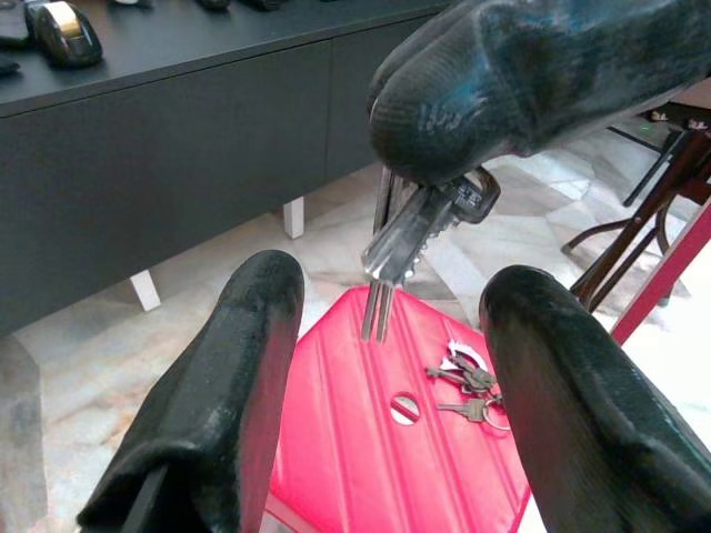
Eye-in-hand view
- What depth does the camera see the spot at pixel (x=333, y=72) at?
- 83.9 centimetres
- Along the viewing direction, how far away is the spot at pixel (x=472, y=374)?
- 45.8 centimetres
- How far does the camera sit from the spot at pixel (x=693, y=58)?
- 7.1 centimetres
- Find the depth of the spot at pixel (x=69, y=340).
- 96.0 centimetres
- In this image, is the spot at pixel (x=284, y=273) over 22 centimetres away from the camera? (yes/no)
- No
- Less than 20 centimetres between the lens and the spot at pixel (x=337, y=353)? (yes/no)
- No
